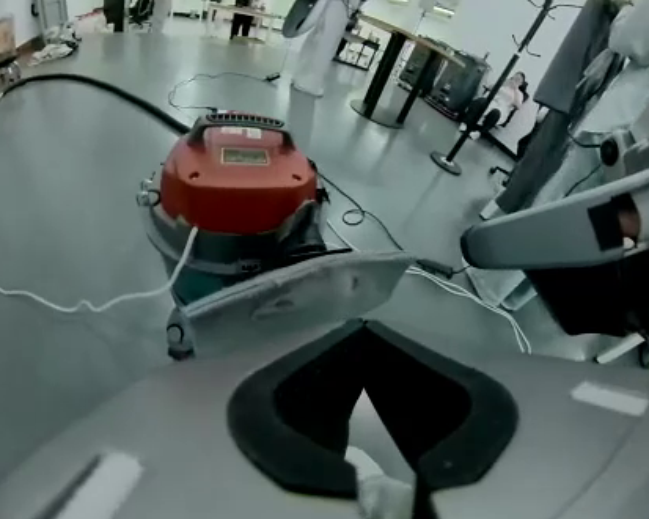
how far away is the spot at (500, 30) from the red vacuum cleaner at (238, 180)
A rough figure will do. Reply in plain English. The actual distance between the red vacuum cleaner at (238, 180) and the spot at (500, 30) is close to 210 in.
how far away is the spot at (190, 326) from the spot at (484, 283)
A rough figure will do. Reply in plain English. The actual distance between the spot at (484, 283) and the spot at (190, 326) is close to 40 in.
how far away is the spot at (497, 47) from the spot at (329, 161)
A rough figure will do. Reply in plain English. The actual distance between the spot at (329, 161) and the spot at (497, 47) is close to 176 in.
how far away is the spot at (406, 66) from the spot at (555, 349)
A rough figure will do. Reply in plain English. The actual distance between the spot at (555, 349) and the spot at (406, 66) is close to 190 in.
